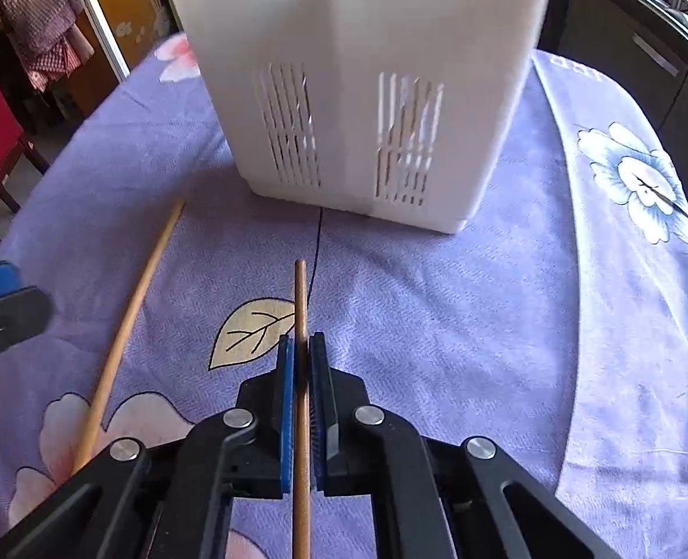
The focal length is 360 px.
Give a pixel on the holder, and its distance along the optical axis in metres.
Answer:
(356,69), 0.115 metres

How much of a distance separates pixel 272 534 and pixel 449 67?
0.197 metres

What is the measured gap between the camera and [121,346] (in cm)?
16.6

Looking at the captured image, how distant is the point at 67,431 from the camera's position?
14.3cm

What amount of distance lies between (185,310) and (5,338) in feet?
0.334

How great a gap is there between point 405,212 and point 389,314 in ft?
0.177

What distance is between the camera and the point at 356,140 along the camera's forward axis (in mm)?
150

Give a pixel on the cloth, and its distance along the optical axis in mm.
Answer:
[560, 343], 164 mm

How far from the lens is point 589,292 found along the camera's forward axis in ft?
0.578

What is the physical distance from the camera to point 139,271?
0.189m

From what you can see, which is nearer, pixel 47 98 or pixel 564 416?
pixel 564 416

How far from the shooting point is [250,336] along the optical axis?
0.171 m

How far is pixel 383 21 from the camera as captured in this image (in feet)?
0.310

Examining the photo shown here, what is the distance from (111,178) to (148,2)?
143.0 centimetres

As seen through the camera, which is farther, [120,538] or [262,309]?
[262,309]

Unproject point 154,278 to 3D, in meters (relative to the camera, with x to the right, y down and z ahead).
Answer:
(-0.108, 0.000, 0.186)

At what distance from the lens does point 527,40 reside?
0.086 metres

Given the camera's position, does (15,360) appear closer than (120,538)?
No

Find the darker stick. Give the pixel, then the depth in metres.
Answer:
(299, 297), 0.137 metres

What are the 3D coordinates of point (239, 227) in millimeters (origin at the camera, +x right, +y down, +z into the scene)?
(-60, -30, 201)

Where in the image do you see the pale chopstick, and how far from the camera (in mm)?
(129, 325), 171 mm
